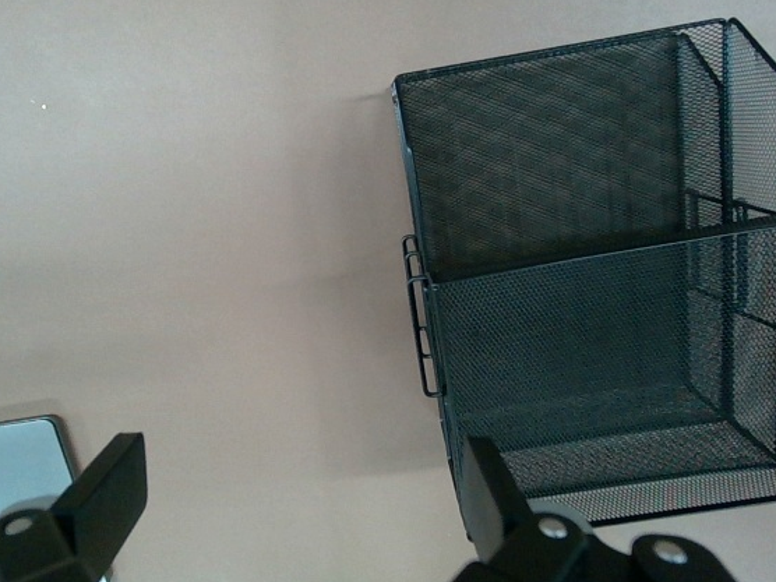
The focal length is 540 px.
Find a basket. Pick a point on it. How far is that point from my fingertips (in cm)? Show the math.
Where the fingertips would meet: at (309, 450), depth: about 16.4 cm
Basket: at (581, 292), depth: about 49.6 cm
Forward = object depth - fingertip depth = 49.6 - 16.4 = 33.2 cm
Right of the fingertips: about 22.8 cm
Down from the fingertips: about -2.4 cm
Straight-line distance = sqrt(forward^2 + right^2 + down^2) = sqrt(33.2^2 + 22.8^2 + (-2.4)^2) = 40.3 cm
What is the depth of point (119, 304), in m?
0.514
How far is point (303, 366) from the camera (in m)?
0.525
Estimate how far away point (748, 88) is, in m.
0.373
